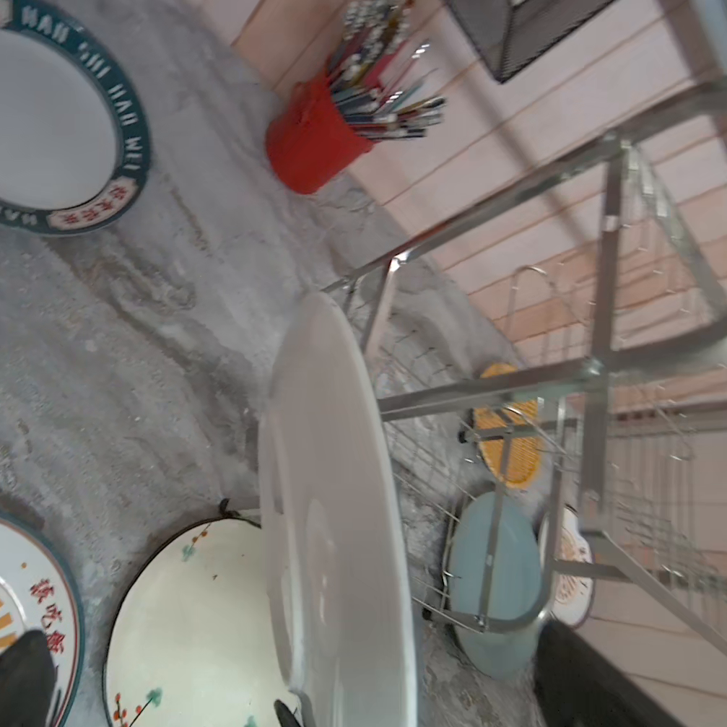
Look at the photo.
**Side of the cream floral plate at pixel (193, 682) with respect to the end effector: left or right?**
left

**Should the arm shift up or down, in the image from its camera, to be aimed at the cream floral plate at pixel (193, 682)?**
down

**Determine if the end effector, advanced 500 millimetres along its pointing direction, would still be short of the cream floral plate at pixel (193, 682).**
no

